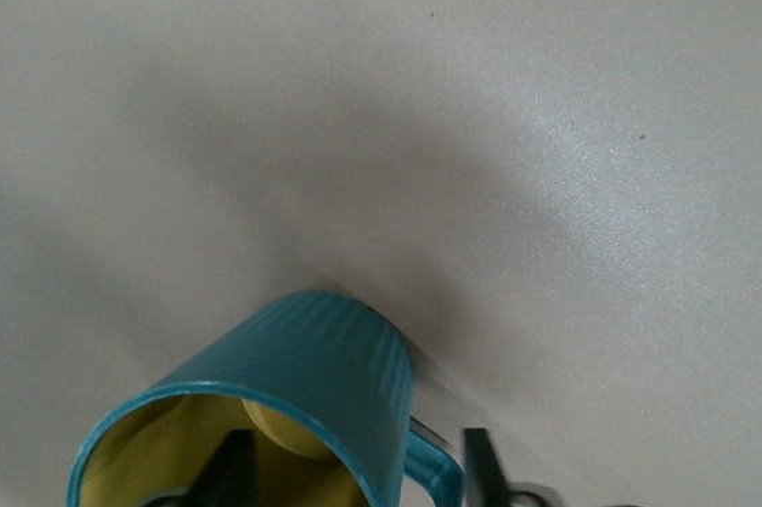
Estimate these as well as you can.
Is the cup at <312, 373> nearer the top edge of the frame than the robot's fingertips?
Yes.

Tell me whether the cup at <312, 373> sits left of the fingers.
Yes.

